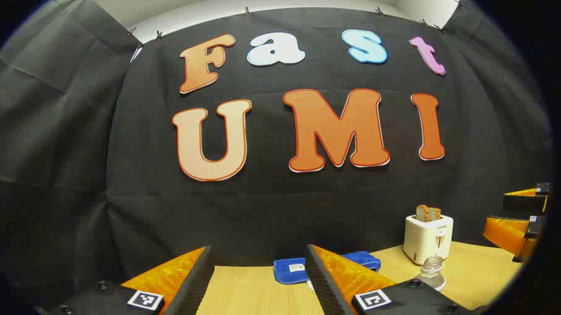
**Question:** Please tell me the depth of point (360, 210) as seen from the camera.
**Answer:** Somewhere near 63.4 cm.

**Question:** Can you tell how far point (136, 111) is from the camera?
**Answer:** It's roughly 65.1 cm from the lens.

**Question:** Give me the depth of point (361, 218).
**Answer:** About 63.1 cm from the camera.

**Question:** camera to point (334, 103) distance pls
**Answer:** Its depth is about 68.6 cm.

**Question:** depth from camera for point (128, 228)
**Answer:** Its depth is about 57.2 cm.

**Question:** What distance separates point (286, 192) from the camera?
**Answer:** 65.9 cm or so.

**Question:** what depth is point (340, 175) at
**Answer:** Depth: 65.5 cm.

